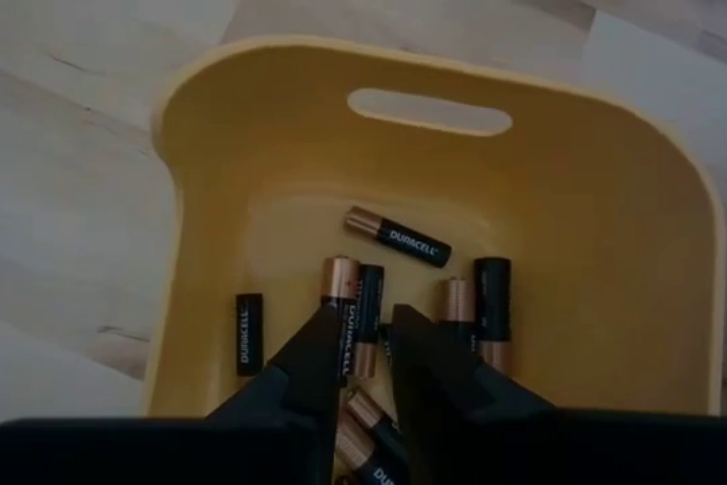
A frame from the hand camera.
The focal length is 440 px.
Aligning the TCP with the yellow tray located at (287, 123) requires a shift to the left.
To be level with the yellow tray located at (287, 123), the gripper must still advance 5.3 cm.
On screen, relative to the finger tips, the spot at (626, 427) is lower.
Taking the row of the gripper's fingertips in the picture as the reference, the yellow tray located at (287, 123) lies above it.
